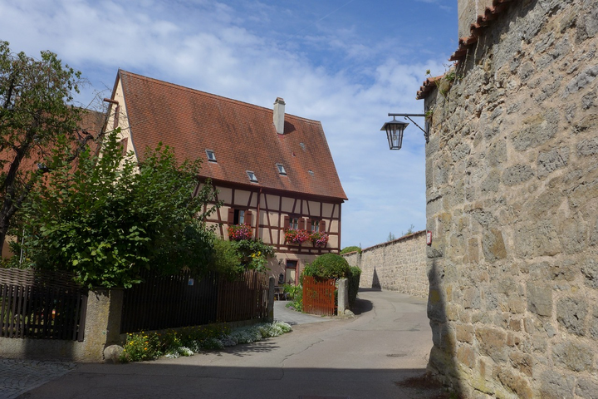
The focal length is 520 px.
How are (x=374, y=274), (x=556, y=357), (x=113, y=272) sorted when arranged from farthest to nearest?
1. (x=374, y=274)
2. (x=113, y=272)
3. (x=556, y=357)

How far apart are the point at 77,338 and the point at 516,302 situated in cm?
685

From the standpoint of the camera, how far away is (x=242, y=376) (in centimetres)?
780

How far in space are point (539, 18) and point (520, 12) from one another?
36cm

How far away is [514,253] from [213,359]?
620 cm

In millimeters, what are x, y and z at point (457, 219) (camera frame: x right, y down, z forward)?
(1832, 236, 5965)

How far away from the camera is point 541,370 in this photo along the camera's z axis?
4258 millimetres

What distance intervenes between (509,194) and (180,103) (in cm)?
2246

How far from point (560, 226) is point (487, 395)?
2.00 meters

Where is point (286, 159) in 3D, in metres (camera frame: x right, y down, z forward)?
(-0.63, -2.10, 26.86)

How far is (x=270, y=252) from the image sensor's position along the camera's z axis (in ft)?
78.1

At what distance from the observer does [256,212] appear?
2411cm

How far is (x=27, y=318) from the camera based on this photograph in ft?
27.8

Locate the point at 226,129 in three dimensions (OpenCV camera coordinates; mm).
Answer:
(-3666, -3541, 25984)

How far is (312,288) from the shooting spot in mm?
18078

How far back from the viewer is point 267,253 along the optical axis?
78.3 ft

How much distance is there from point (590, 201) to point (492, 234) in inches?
56.5

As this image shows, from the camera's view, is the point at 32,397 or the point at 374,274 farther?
the point at 374,274

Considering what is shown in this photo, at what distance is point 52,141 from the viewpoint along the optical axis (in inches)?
538

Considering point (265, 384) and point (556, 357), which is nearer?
point (556, 357)

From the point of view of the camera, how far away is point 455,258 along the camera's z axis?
19.6ft

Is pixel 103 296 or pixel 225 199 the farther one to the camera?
pixel 225 199

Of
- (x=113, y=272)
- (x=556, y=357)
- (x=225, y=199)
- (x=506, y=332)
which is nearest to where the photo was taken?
(x=556, y=357)
